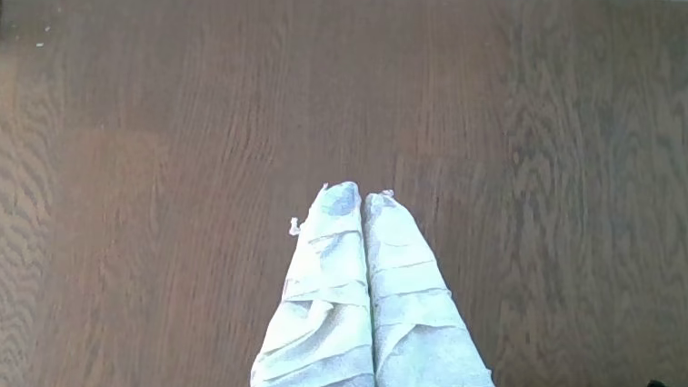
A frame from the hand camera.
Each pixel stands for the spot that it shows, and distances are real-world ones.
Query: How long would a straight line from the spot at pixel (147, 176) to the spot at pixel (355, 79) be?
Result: about 11.1 inches
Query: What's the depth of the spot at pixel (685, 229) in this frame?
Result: about 28.2 inches
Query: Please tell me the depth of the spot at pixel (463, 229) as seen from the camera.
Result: about 27.8 inches
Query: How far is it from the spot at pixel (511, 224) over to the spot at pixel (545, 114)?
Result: about 5.7 inches
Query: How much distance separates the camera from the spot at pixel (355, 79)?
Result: about 29.2 inches
